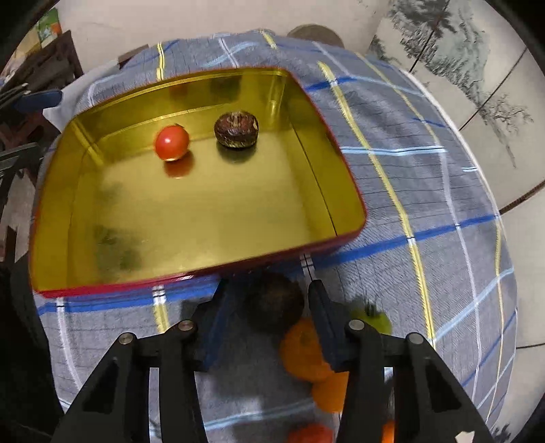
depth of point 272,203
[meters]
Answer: Approx. 0.159m
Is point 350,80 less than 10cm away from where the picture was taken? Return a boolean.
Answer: False
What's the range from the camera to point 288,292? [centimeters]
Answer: Approx. 11.7cm
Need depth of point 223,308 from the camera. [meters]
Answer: Approx. 0.092m
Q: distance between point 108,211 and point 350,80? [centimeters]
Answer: Approx. 28.8cm
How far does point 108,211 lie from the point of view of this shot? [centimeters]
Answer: Approx. 14.0cm
